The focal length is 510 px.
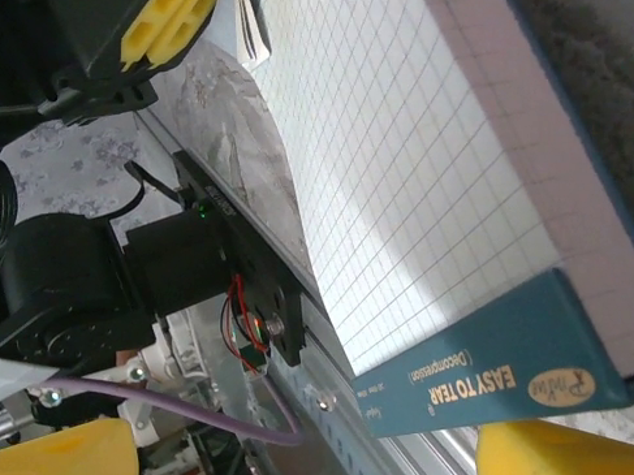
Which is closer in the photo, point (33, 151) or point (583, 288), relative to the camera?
point (583, 288)

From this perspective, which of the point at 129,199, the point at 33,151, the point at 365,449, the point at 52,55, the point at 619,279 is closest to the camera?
the point at 619,279

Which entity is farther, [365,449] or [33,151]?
[33,151]

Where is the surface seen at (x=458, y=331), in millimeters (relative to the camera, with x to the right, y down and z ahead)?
(27, 18, 99)

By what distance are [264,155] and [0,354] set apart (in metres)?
0.180

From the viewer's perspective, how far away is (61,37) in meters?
0.133

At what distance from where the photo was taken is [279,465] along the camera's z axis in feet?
1.759

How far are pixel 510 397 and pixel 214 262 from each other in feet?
0.842

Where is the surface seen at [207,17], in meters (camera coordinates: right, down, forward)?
(-0.037, -0.074, 0.171)

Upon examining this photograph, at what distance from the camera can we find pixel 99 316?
0.921ft

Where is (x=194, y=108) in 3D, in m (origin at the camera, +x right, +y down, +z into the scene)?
(-0.079, -0.083, 0.326)

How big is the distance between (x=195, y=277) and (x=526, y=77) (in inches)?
10.52

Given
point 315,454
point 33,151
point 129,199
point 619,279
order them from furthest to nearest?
point 129,199 → point 33,151 → point 315,454 → point 619,279

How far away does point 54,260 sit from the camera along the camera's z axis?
10.92 inches

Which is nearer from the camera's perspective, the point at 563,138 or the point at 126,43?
the point at 563,138

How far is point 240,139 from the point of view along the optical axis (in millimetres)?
266

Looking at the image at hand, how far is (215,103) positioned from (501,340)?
23.5cm

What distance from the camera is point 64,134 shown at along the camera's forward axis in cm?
55.4

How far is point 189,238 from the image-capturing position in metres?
0.319

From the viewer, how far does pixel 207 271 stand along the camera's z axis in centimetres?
32.1

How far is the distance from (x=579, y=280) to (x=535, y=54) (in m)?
0.036

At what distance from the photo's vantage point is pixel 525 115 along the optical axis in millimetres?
78
